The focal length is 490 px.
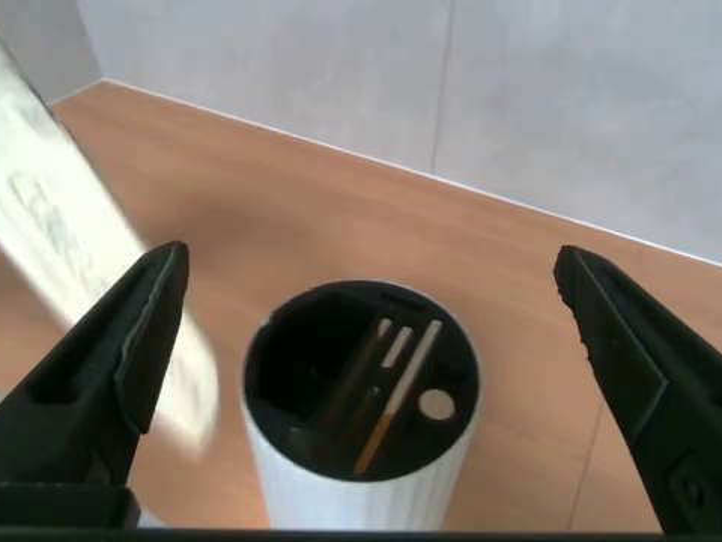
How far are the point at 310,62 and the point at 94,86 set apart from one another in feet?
1.893

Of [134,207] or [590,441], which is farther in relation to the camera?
[134,207]

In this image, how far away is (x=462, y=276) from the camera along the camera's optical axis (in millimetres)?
667

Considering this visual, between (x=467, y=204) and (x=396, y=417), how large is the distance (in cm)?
52.2

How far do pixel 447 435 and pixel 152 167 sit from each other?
0.785m

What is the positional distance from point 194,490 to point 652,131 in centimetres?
64.3

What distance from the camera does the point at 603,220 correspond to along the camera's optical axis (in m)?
0.699

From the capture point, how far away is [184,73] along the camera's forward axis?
0.944 m

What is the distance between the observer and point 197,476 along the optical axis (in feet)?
1.504

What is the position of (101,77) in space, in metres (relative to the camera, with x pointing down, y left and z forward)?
(-0.426, 0.571, 1.049)

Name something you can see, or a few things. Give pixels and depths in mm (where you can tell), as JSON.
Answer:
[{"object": "holder", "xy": [360, 414], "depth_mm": 287}, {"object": "blade", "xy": [27, 196]}]

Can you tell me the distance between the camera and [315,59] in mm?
775

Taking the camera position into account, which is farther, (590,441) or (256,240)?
(256,240)

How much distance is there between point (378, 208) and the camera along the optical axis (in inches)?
30.26

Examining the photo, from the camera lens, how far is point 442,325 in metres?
0.318

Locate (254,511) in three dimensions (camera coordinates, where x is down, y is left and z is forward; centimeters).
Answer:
(21.5, 9.6, 43.6)

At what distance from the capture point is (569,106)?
0.631 meters
